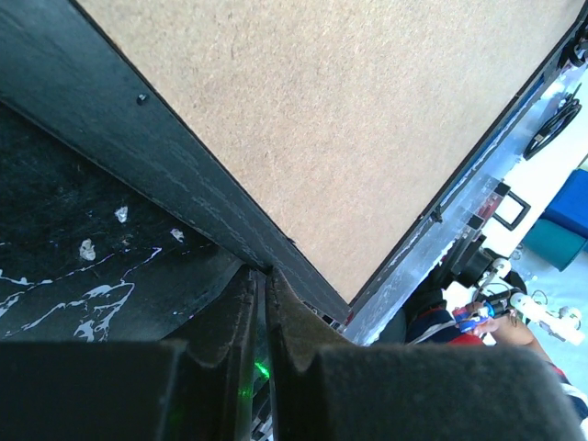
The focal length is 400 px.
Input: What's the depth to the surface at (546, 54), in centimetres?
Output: Roughly 35 centimetres
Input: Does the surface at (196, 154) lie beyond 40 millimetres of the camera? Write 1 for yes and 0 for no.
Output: 1
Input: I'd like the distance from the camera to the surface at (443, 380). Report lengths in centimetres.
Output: Roughly 3 centimetres
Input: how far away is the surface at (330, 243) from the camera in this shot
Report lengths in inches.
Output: Roughly 8 inches
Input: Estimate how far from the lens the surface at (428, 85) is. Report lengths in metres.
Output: Roughly 0.18 metres
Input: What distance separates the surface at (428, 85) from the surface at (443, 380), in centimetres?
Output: Roughly 17 centimetres
